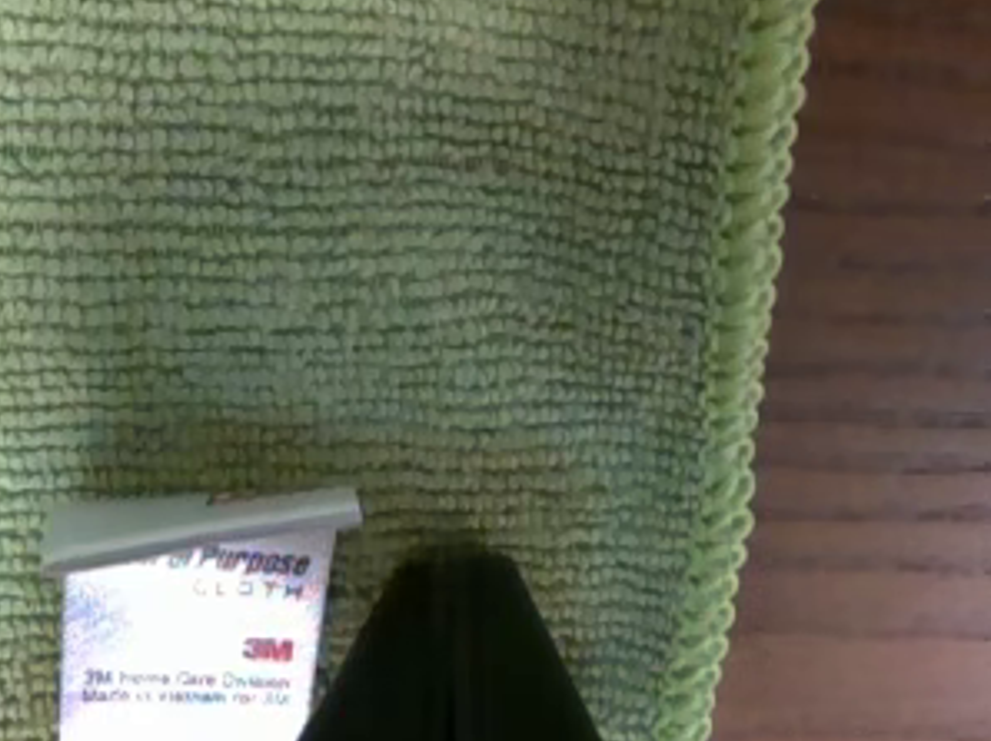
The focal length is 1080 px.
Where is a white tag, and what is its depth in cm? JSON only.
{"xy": [197, 633], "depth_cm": 8.8}
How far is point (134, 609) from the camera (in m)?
0.087
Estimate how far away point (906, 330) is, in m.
0.101
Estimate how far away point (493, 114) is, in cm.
8.2
